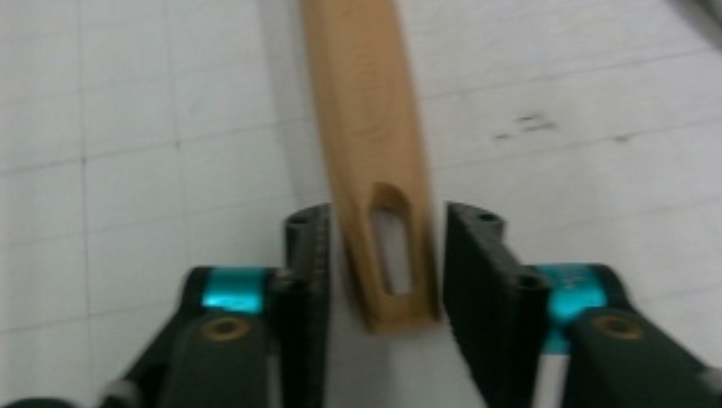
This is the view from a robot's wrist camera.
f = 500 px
Operator: Is pixel (86,243) nearer to the camera than pixel (379,310), or the other way round?
Robot: pixel (379,310)
Operator: Give the depth of pixel (220,204) relative to the camera. Give it in cm.
Robot: around 11.8 centimetres
Operator: How much distance separates the camera from pixel (201,31)? Give it in cm.
Robot: around 13.5 centimetres
Operator: Pixel (402,250) vs pixel (531,323): is the first one nearer the camera? (Y/N)
Robot: N
Operator: Can you tell how far pixel (358,312) is from the camera? Give it in cm.
Robot: around 11.0 centimetres
Operator: Based on this photo, what's the distance between pixel (379,310) and pixel (531,323)? Give it in cm.
Robot: around 2.8 centimetres
